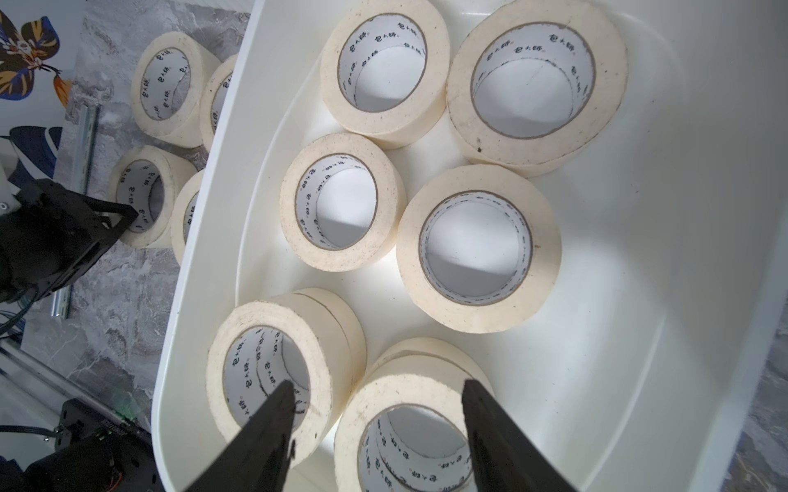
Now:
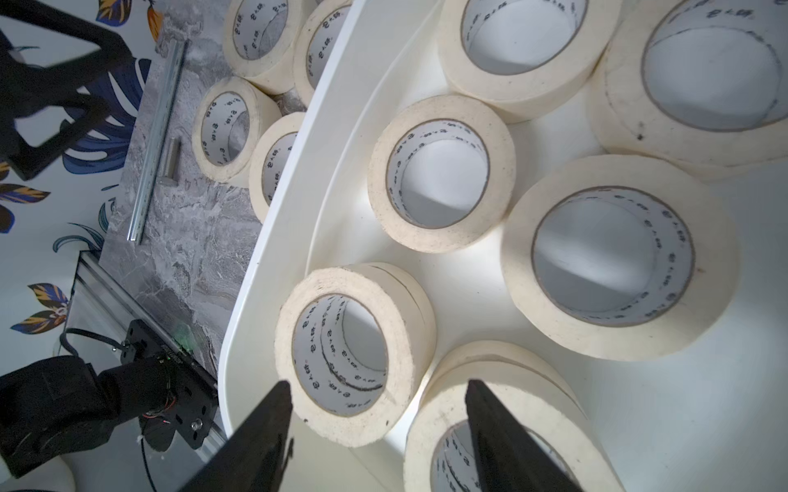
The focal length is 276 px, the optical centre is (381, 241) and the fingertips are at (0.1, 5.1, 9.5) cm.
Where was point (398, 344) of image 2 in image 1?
[315, 360]
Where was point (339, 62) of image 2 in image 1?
[231, 114]
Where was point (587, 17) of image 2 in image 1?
[428, 62]
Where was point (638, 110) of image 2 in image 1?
[475, 129]
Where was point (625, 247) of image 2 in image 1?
[497, 237]
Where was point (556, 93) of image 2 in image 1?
[417, 122]
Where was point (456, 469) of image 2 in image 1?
[393, 464]
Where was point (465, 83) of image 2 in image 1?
[347, 121]
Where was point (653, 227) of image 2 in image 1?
[511, 217]
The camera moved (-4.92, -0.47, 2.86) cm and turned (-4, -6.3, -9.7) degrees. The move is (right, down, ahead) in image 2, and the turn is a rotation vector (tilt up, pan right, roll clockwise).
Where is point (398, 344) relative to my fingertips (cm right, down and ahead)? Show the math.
Match in image 1: (315, 360)
Lens distortion: small
With the camera's turn undone = (315, 360) rotated by (4, 6.3, 9.7) degrees = (331, 326)
Disparity in x = 331 - 398 = -67 px
Pixels from centre = 331 - 381 = -50 px
Depth = (focal length * move right - pixels from centre * move ahead) / disparity = (276 * (-4.92) - (-50) * 2.86) / (-67) = (-1357.92 - (-143)) / (-67) = -1214.92 / (-67) = 18.1 cm
Right of the camera: about 1.1 cm
Down from the camera: about 6.4 cm
From the fingertips = (right, down, depth) - fingertips = (1.1, 6.4, 18.1) - (0.1, 5.1, 9.5) = (1.0, 1.3, 8.6) cm
Would closing now pinch that exact spot? no
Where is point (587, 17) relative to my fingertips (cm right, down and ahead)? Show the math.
Match in image 1: (428, 62)
Lens distortion: small
With the camera's turn undone = (428, 62) rotated by (4, 6.3, 9.7) degrees = (497, 41)
Disparity in x = 497 - 587 = -90 px
Pixels from centre = 497 - 381 = 116 px
Depth = (focal length * move right - pixels from centre * move ahead) / disparity = (276 * (-4.92) - 116 * 2.86) / (-90) = (-1357.92 - 331.76) / (-90) = -1689.68 / (-90) = 18.8 cm
Right of the camera: about 14.1 cm
Down from the camera: about -14.2 cm
From the fingertips = (right, down, depth) - fingertips = (14.1, -14.2, 18.8) - (0.1, 5.1, 9.5) = (14.0, -19.3, 9.3) cm
Would closing now pinch that exact spot? no
